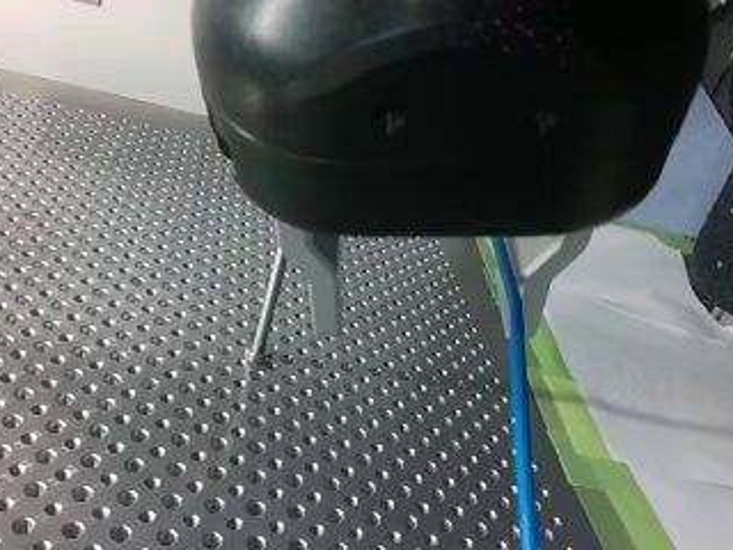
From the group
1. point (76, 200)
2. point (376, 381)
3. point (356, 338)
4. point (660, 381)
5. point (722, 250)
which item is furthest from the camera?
point (722, 250)

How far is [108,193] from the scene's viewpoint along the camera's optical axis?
558 mm

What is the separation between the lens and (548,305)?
2.024 ft

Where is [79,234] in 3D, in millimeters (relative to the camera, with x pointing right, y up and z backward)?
(-203, 28, -496)

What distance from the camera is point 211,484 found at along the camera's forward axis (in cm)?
34.3

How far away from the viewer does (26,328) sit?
0.400m

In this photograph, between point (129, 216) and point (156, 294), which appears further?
point (129, 216)

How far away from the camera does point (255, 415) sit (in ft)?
1.287

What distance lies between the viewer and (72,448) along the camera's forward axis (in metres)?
0.343

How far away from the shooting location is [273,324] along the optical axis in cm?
47.1

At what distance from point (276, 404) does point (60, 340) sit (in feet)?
0.426

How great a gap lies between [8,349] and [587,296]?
496 millimetres

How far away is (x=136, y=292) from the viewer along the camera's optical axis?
1.503 feet

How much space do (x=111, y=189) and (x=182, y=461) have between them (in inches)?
11.54

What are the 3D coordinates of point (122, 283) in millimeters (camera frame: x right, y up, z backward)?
(-161, -5, -462)

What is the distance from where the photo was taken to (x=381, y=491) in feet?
1.216

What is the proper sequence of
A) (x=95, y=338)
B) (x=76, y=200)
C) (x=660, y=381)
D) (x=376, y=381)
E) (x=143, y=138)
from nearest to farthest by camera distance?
(x=95, y=338)
(x=376, y=381)
(x=76, y=200)
(x=660, y=381)
(x=143, y=138)

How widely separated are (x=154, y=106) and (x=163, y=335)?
385 mm

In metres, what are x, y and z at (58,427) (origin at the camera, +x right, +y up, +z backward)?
(-0.155, -0.077, -0.350)

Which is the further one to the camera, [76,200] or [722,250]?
[722,250]

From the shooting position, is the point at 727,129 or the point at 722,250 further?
the point at 727,129

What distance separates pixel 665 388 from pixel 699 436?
0.056m

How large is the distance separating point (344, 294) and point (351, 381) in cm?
10.5
